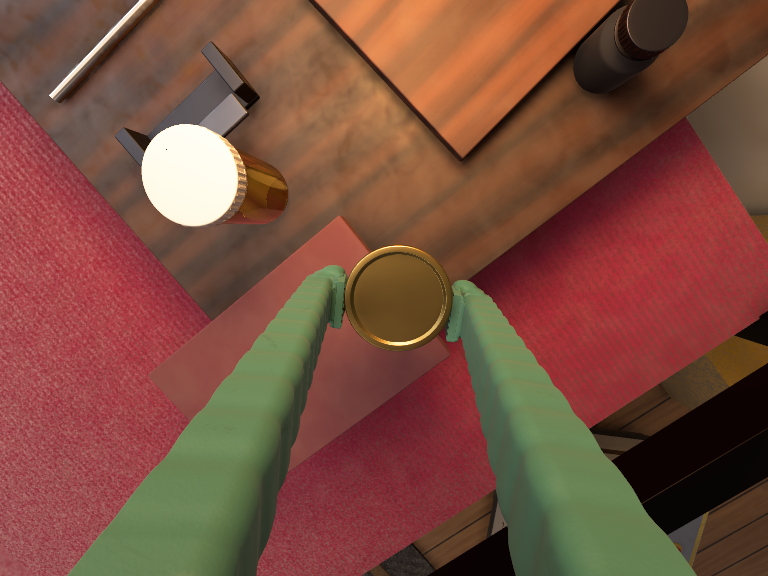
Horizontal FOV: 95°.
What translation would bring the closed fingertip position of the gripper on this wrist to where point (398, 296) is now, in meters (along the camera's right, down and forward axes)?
(0.000, -0.005, -0.041)

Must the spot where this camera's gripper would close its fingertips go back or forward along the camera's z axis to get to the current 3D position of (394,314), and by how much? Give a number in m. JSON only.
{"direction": "back", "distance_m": 0.038}

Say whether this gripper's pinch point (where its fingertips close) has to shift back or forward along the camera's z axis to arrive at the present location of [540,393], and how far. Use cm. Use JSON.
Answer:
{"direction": "back", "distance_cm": 18.1}

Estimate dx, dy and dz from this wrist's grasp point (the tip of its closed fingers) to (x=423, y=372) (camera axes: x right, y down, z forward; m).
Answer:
(0.035, 0.085, 0.104)

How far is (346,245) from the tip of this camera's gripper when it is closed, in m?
0.114

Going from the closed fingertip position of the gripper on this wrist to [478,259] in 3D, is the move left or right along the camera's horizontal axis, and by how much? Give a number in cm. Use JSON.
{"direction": "right", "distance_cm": 9.9}

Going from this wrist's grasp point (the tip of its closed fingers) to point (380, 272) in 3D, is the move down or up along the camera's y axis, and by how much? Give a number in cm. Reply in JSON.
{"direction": "up", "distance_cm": 2.3}

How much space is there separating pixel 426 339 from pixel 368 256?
0.075m

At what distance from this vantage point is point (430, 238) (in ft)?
1.347

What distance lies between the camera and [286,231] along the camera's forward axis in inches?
16.38

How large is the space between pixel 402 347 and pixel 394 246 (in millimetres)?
76

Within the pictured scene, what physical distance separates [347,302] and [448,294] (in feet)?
0.244

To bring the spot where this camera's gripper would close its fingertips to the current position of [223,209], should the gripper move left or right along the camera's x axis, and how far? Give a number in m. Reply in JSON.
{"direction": "left", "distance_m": 0.135}

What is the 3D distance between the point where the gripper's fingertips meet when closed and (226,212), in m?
0.153

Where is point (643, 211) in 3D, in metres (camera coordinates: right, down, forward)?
(0.380, -0.112, 0.519)

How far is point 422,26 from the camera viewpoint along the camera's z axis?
0.356m

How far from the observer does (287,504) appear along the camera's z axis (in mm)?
627

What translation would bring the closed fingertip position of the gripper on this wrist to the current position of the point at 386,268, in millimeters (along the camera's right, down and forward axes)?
(-9, -26, -44)

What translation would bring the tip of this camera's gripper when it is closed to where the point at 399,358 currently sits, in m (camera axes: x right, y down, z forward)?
(0.007, 0.069, 0.102)

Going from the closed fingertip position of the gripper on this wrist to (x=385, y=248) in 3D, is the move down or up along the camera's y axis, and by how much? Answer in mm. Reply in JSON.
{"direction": "up", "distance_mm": 40}
